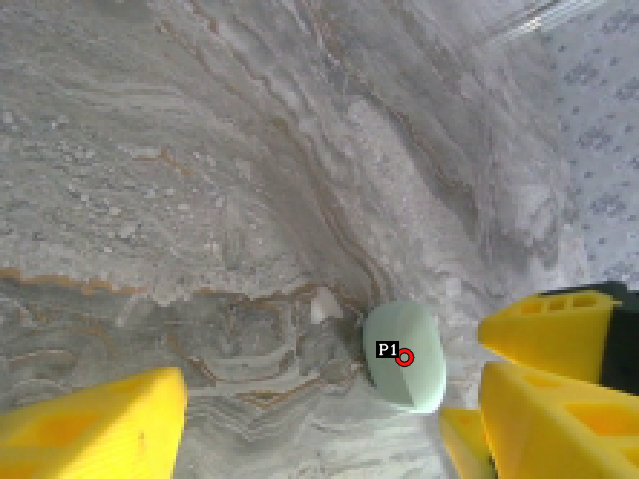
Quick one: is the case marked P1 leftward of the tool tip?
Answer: no
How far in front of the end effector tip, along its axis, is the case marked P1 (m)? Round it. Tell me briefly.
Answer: About 0.08 m, forward only.
